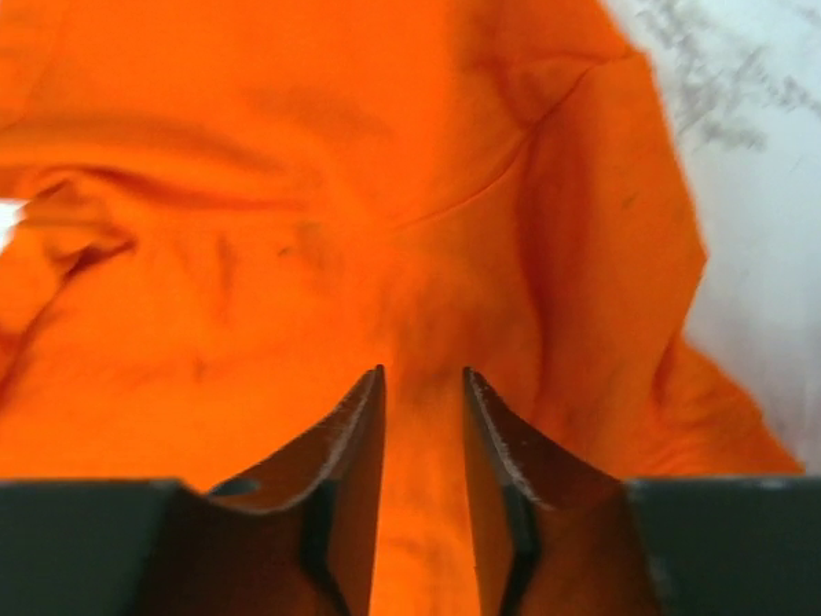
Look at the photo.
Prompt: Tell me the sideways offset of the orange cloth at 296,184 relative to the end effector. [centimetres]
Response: Left: 3.7 centimetres

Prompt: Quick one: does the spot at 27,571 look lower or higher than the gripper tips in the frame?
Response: Lower

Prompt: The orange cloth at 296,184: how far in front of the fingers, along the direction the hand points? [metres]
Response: 0.050 metres

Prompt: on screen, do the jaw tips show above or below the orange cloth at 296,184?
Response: Below

